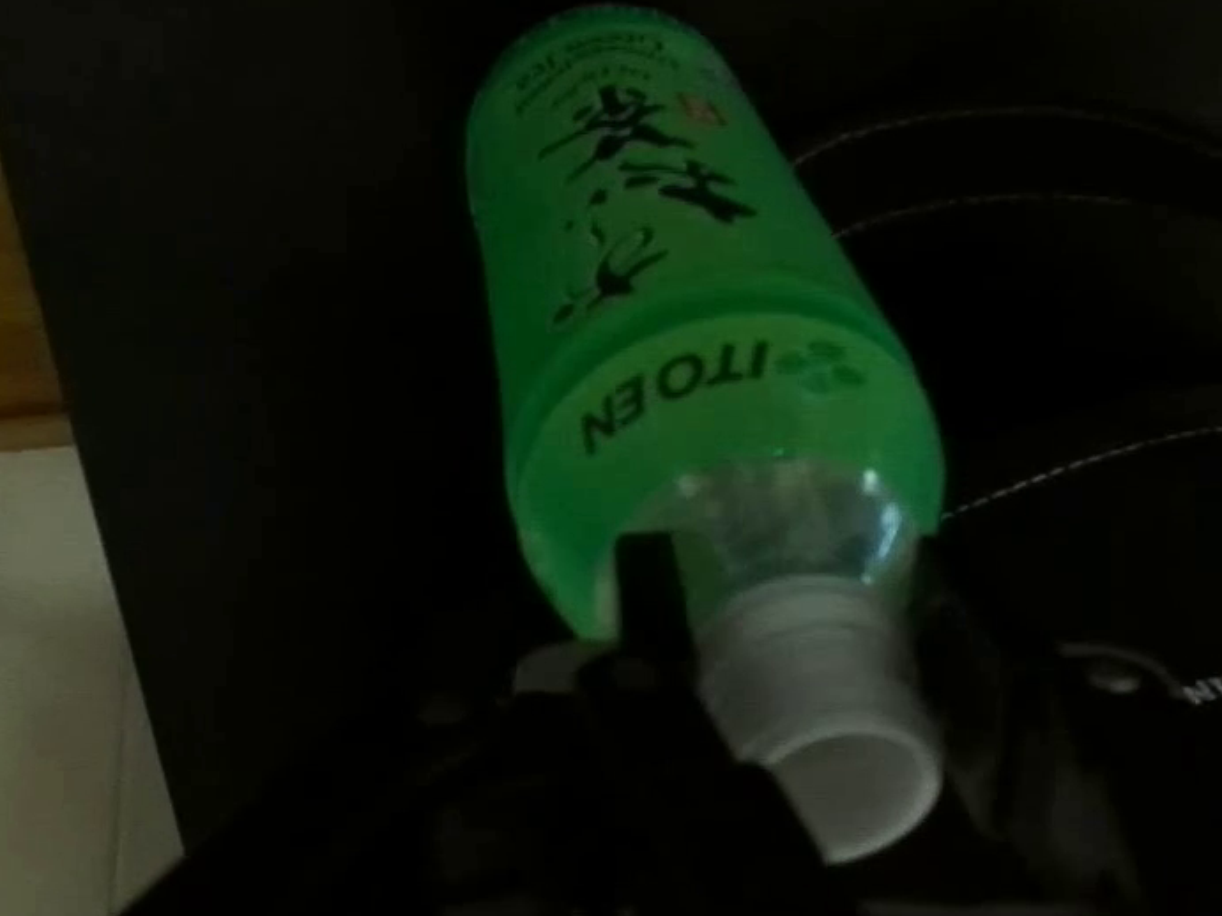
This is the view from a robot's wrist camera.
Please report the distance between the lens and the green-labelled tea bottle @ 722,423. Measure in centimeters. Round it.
In camera coordinates, the green-labelled tea bottle @ 722,423 has a depth of 17cm.
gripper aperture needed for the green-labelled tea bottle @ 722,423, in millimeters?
To grasp the green-labelled tea bottle @ 722,423, the gripper must open about 61mm.
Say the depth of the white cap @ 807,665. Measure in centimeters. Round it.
The white cap @ 807,665 lies at roughly 15cm from the camera.
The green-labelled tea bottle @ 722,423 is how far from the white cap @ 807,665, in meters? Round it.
The estimated distance from the green-labelled tea bottle @ 722,423 to the white cap @ 807,665 is 0.04m.
